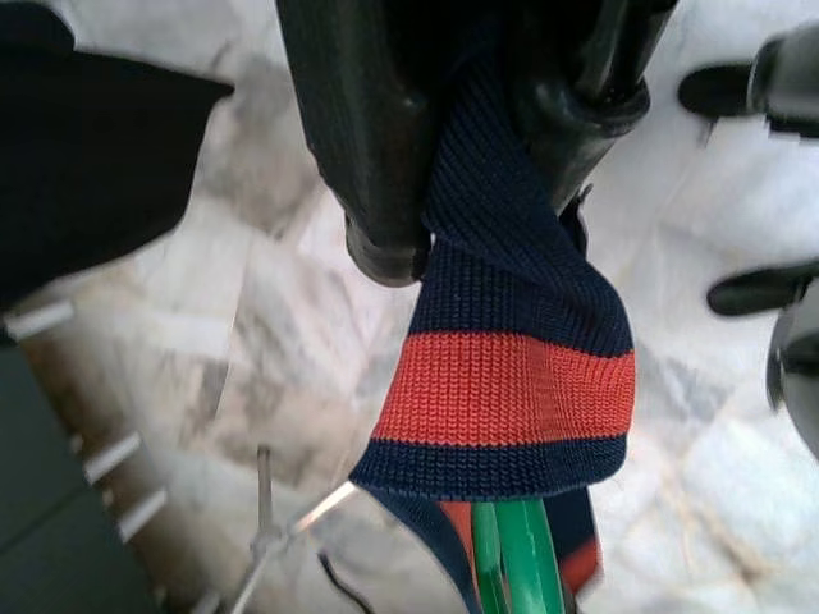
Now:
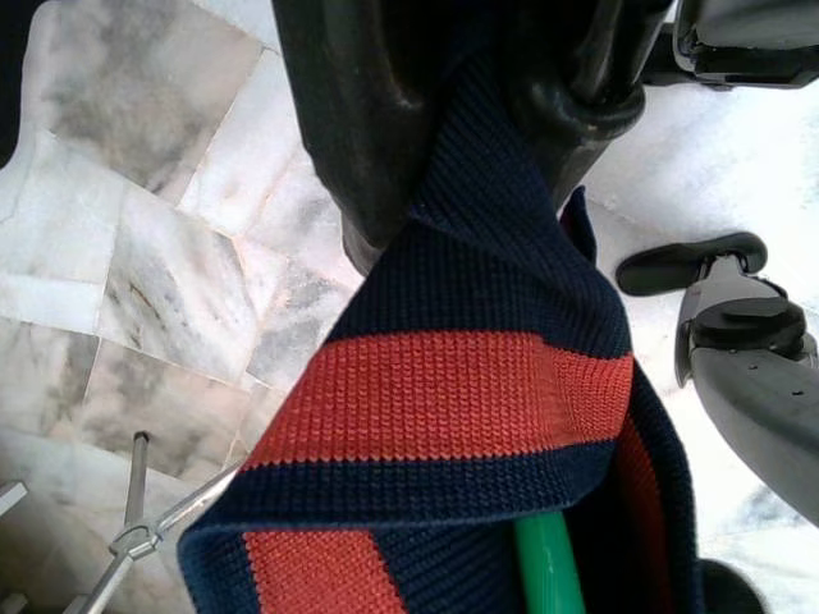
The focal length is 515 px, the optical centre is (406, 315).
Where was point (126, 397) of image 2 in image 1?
[250, 415]
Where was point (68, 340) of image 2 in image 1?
[203, 366]
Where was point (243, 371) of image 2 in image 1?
[352, 392]
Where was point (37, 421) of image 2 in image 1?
[177, 436]
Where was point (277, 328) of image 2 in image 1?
[382, 353]
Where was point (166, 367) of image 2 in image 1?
[285, 389]
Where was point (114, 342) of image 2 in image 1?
[242, 367]
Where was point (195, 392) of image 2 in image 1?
[310, 411]
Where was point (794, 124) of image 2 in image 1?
out of view
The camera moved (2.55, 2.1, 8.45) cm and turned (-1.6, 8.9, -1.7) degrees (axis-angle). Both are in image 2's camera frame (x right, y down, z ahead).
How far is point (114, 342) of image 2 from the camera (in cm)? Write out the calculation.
Match in image 1: (242, 367)
Lens distortion: small
Without the rotation = (242, 367) rotated by (1.6, -8.9, 1.7) degrees = (148, 349)
Shift in x = 148 - 114 = 34 px
Pixels from centre = 148 - 406 = -258 px
Depth = (focal length * move right - pixels from centre * move ahead) / shift = (515 * 2.55 - (-258) * 8.45) / 34 = (1313.25 - (-2180.1)) / 34 = 3493.35 / 34 = 102.7 cm
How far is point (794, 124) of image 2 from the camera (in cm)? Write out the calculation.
Match in image 1: out of view, so can't triangulate
Estimated depth ≈ 61.7 cm
